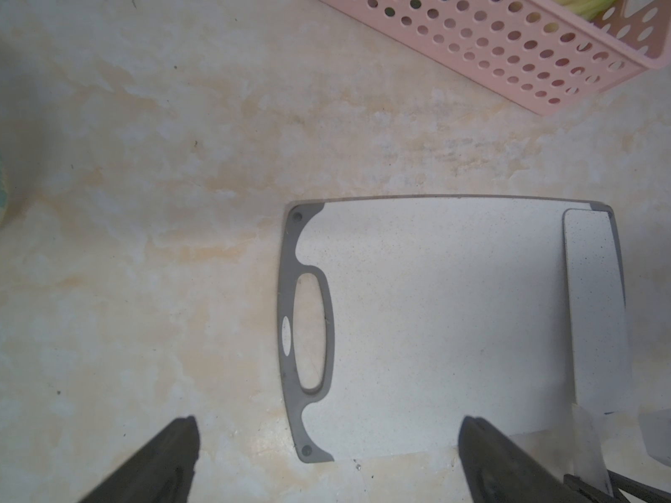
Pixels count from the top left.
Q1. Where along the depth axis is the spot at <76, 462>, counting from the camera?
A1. About 7.2 in from the camera.

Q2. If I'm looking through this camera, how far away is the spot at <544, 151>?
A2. It's about 11.4 in away.

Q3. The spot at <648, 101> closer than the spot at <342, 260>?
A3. No

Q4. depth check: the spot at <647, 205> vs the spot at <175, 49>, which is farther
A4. Farther: the spot at <647, 205>

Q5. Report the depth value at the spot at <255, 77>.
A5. 8.7 in, roughly.

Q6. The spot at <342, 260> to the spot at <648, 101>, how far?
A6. About 14.7 in, straight-line.

